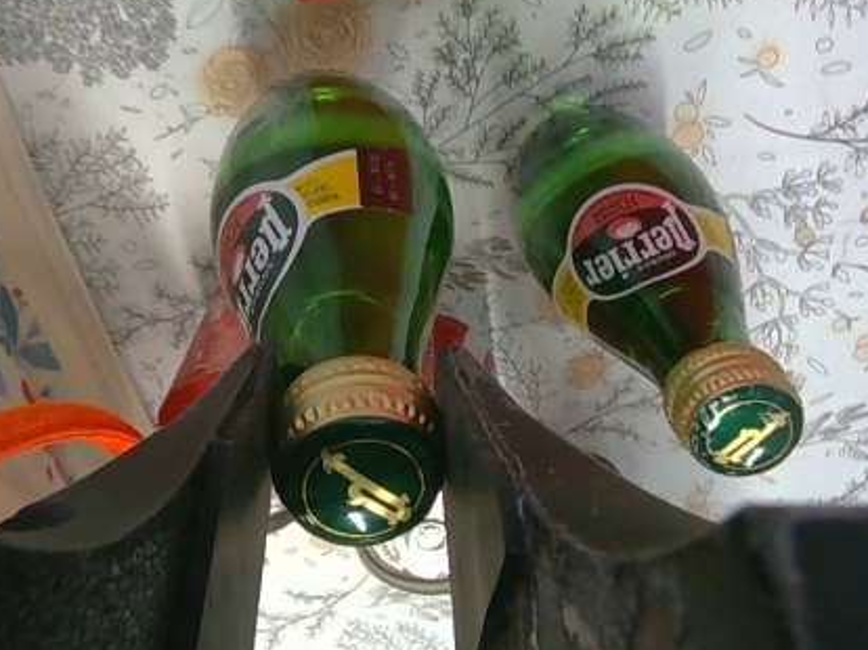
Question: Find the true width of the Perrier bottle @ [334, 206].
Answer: 4.0 centimetres.

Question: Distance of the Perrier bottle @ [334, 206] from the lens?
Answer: 16.7 centimetres.

